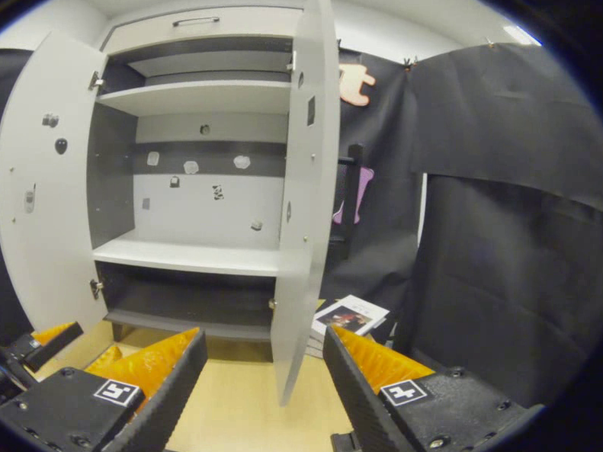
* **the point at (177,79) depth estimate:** 58.0 cm
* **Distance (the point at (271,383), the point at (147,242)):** 55.8 cm
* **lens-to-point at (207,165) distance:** 69.0 cm
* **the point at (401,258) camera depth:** 115.1 cm
